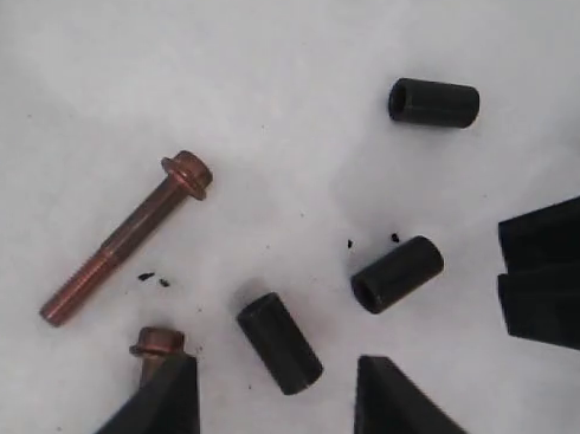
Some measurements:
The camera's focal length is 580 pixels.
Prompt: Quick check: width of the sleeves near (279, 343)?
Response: 1.7 centimeters

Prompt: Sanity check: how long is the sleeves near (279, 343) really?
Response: Roughly 3.6 centimeters at its longest.

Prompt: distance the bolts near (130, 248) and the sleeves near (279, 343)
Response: About 6.2 centimeters apart.

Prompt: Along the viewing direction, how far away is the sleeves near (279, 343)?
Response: It's roughly 20.8 centimeters from the lens.

